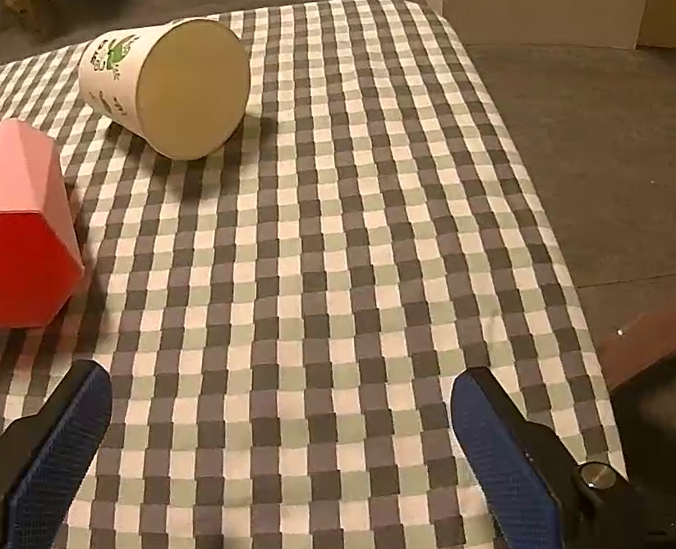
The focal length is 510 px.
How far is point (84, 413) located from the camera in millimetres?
92

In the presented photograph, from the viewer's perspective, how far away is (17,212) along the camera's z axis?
6.13 inches

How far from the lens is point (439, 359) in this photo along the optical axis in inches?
7.02

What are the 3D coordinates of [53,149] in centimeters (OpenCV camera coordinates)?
(-14.1, -6.1, 21.8)

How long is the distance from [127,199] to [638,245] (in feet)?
2.935

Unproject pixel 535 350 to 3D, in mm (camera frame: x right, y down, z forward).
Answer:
(73, 29, 177)

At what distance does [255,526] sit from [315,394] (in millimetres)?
50

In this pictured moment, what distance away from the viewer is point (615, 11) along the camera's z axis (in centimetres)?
109.4

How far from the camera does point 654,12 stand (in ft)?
3.602

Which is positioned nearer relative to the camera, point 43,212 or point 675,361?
point 43,212

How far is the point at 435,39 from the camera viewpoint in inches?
12.00

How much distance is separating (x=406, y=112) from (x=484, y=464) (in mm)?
206

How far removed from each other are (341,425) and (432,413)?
0.102 feet

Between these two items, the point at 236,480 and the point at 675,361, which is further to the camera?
the point at 675,361

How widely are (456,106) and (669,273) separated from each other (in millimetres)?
765

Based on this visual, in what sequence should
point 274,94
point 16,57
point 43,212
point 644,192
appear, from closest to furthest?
1. point 43,212
2. point 274,94
3. point 644,192
4. point 16,57

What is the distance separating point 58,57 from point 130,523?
35.6cm

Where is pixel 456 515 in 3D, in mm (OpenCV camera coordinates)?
(39, 77, 145)

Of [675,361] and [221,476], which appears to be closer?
[221,476]

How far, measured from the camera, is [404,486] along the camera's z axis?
153 millimetres

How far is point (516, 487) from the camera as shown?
0.082m

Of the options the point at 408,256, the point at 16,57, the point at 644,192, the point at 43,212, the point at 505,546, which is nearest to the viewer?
the point at 505,546

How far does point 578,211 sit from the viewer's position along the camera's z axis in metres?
0.881
